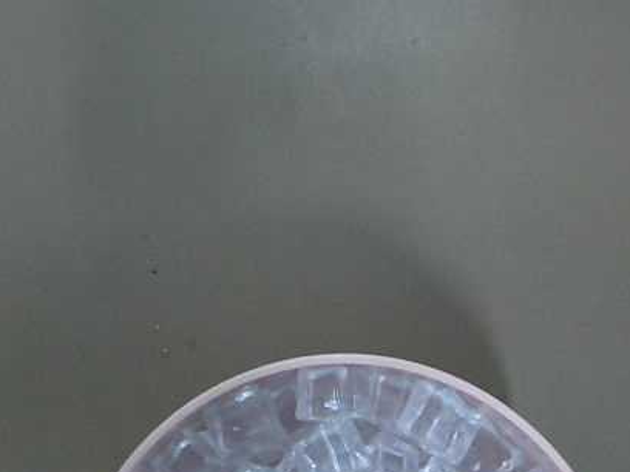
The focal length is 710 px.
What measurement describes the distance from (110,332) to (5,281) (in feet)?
0.189

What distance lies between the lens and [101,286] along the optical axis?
13.82 inches

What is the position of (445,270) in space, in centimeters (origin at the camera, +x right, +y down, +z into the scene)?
(6.4, 1.7, 34.9)

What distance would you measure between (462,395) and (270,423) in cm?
7.6

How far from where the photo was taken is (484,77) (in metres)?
0.352

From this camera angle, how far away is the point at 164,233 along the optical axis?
35.2 cm

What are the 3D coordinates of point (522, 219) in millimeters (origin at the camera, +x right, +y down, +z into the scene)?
(102, -8, 349)

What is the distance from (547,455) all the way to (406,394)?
0.053 m

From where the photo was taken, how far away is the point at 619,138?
350mm

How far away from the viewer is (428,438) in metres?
0.279

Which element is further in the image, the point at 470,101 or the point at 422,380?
the point at 470,101

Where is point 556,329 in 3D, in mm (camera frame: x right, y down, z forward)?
(117, 45, 347)

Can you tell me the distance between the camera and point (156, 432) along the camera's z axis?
254 millimetres

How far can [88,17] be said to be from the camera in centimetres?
35.6

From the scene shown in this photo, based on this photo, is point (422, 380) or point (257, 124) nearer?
point (422, 380)

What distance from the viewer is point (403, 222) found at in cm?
35.0

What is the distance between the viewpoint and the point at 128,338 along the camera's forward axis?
350mm

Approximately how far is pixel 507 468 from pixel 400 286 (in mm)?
103

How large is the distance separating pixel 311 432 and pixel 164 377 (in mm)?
97

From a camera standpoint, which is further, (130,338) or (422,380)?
(130,338)

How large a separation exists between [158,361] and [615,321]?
0.223 m
